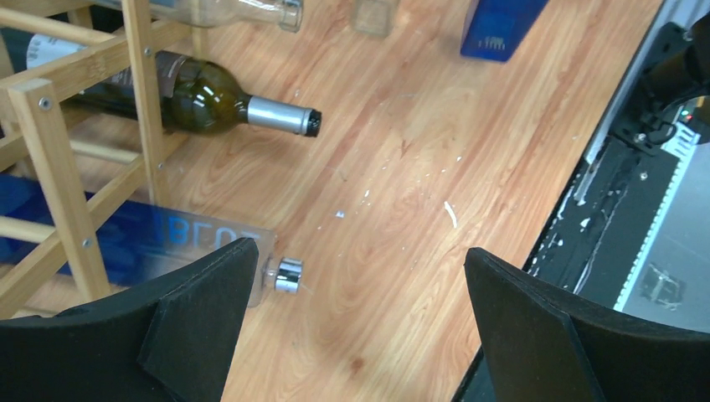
(1) If horizontal pixel positions are counted from the image's left edge, is the bottle at column 208, row 105's value smaller or larger than the gripper's? Return JSON.
Solution: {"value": "smaller"}
(2) Measuring sideways from the bottle at column 208, row 105, which edge of the frame, left or right, could a ruler reach in the shortest distance? Return JSON.
Solution: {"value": "left"}
